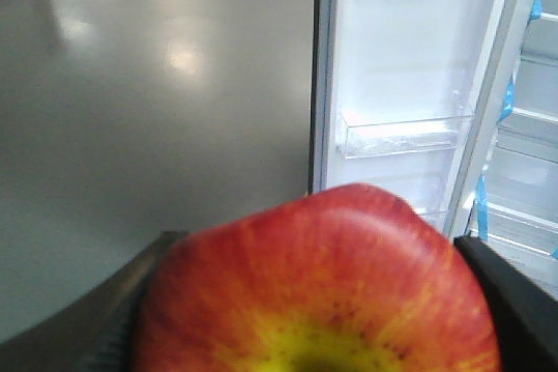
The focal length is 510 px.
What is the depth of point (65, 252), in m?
1.669
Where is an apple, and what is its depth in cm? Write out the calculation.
Location: (328, 299)
Endpoints: (144, 296), (483, 296)
Size in pixels = 483 - 144 = 339 px
Actual size ≈ 5.9 cm
Distance = focal length × actual size / size in pixels = 510 × 5.9 / 339 = 8.9 cm
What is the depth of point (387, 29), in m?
0.951
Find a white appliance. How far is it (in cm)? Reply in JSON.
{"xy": [485, 61], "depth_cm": 101.6}
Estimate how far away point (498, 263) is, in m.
0.103
